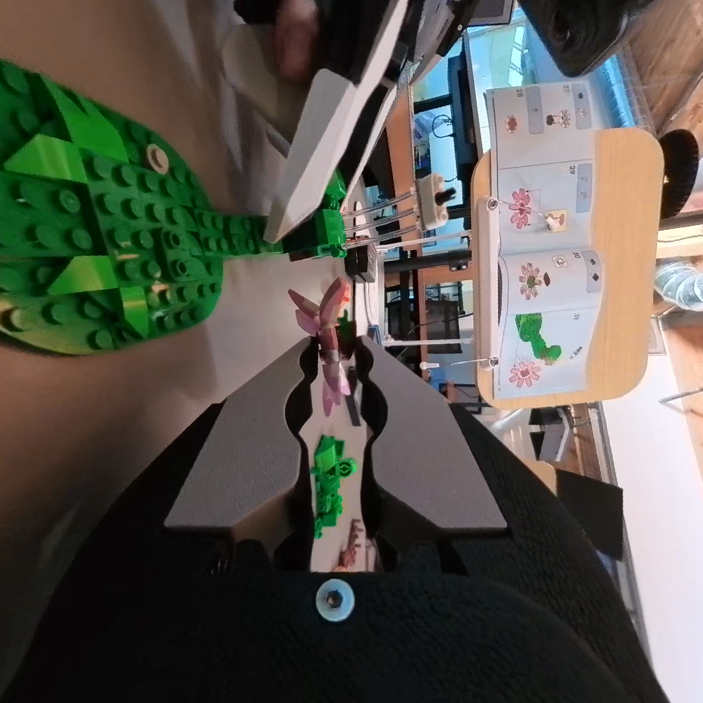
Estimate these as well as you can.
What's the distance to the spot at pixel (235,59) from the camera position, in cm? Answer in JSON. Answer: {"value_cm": 13.7}
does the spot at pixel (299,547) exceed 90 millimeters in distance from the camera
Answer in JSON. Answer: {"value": true}
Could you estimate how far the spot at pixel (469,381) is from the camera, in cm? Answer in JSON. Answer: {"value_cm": 308.1}
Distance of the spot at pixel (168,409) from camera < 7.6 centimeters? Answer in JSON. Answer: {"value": false}
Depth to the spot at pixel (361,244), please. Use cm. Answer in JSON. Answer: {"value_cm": 34.3}
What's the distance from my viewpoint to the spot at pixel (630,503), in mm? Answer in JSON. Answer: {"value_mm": 3127}
